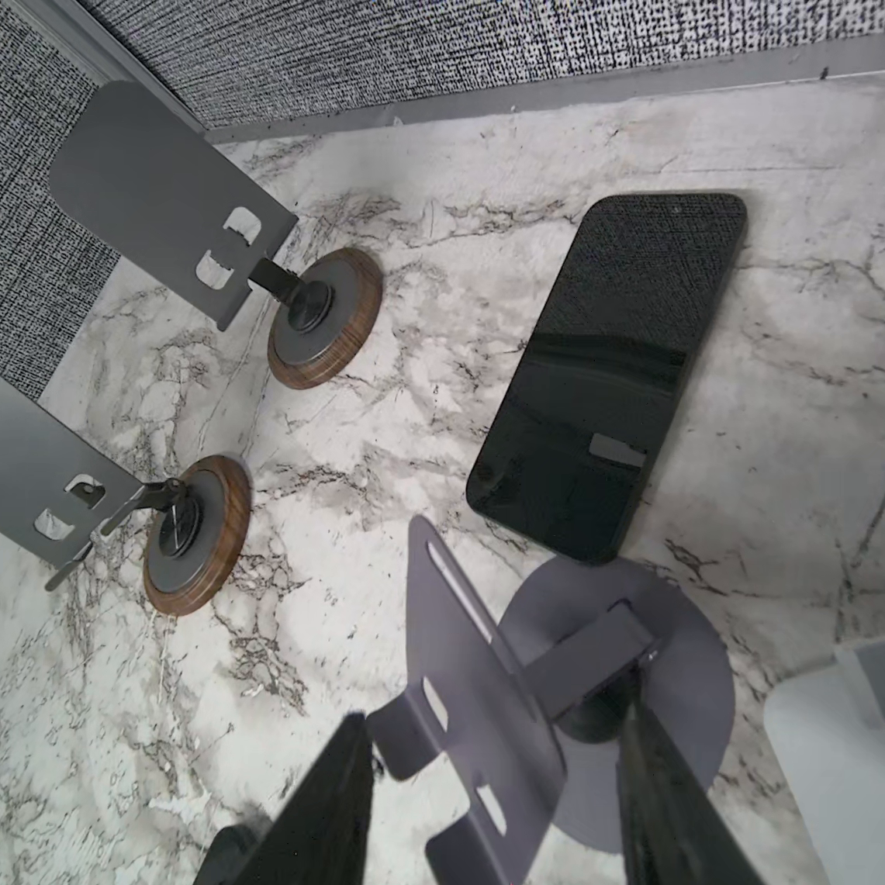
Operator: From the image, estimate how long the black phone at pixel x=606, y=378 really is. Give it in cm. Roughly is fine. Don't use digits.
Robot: fifteen centimetres
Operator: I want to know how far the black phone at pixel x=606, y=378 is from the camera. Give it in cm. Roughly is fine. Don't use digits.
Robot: twenty-one centimetres
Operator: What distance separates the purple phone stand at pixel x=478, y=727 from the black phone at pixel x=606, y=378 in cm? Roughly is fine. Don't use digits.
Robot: thirteen centimetres
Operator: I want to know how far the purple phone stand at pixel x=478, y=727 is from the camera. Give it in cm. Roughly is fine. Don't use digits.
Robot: eleven centimetres
